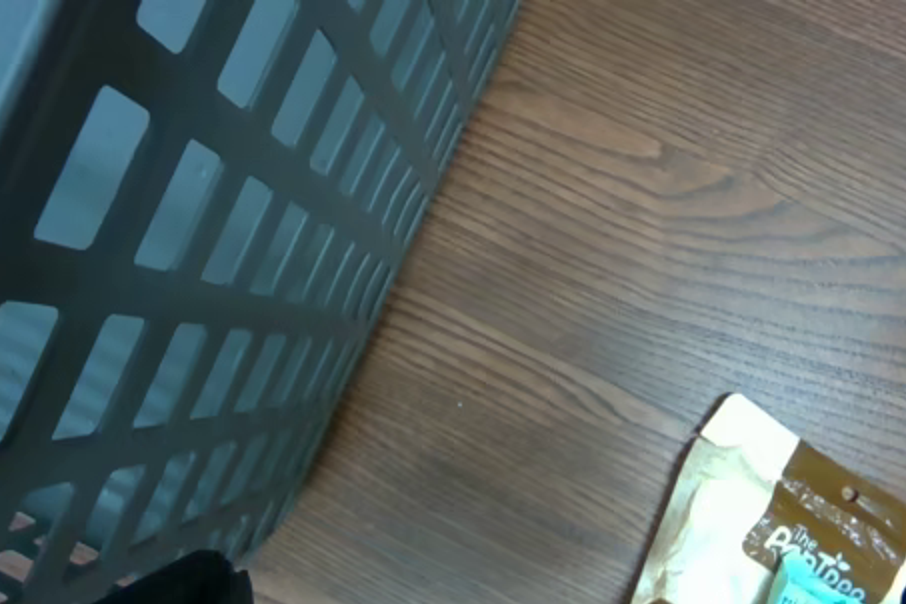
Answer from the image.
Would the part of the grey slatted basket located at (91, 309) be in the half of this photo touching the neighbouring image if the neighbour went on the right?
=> no
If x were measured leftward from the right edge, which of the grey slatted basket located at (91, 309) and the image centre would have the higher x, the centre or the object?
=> the object
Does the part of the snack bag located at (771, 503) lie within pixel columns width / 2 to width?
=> yes
